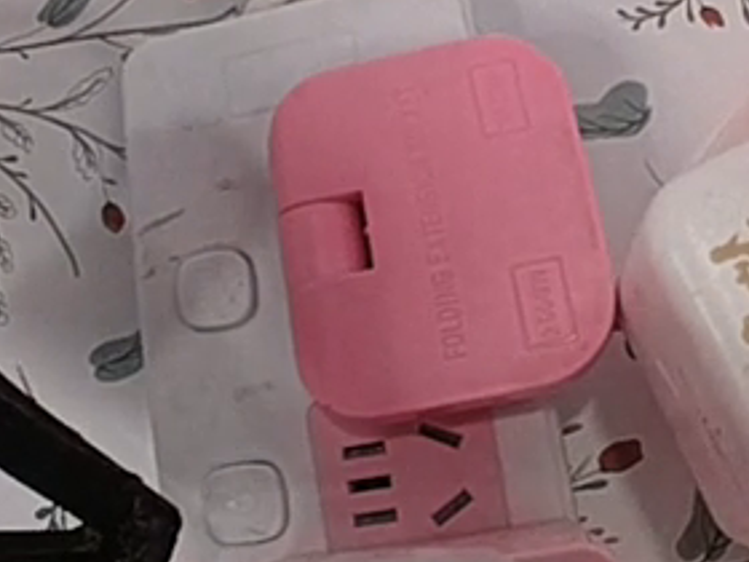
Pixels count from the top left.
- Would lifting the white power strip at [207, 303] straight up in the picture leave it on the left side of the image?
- yes
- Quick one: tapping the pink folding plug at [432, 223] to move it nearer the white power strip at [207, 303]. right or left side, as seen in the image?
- right
